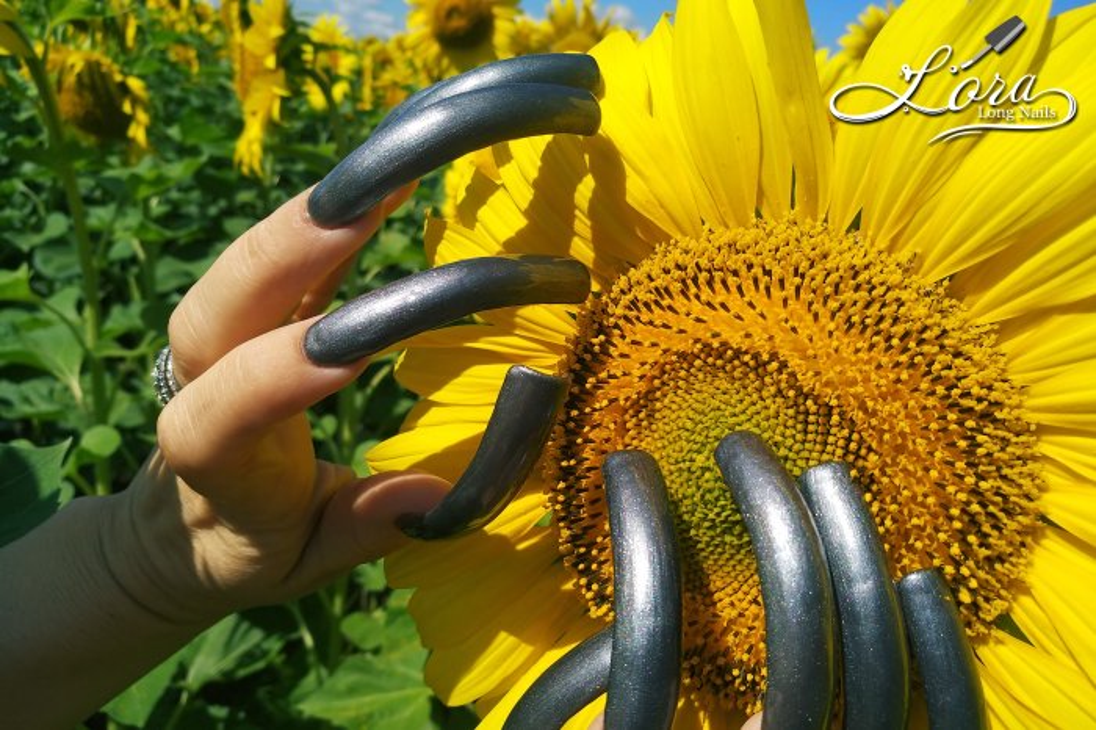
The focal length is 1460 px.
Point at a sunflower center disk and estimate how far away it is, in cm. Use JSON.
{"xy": [811, 404], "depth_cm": 37.4}
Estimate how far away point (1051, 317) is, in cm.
35.5
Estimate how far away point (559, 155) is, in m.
0.39
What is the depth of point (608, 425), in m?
0.40
